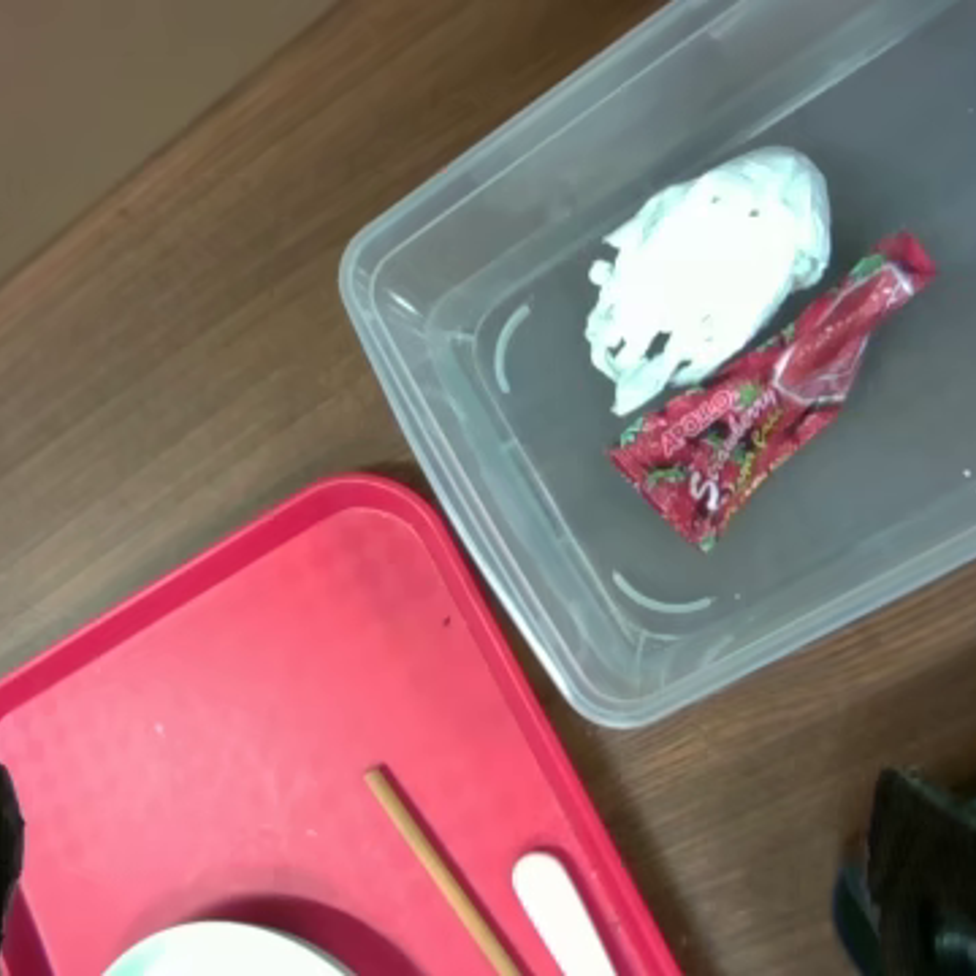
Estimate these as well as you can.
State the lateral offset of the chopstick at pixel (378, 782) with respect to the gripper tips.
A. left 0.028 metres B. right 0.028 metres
A

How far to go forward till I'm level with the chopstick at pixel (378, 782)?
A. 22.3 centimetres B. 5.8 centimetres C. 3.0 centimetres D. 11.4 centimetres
A

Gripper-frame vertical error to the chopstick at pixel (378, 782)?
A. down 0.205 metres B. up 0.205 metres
A

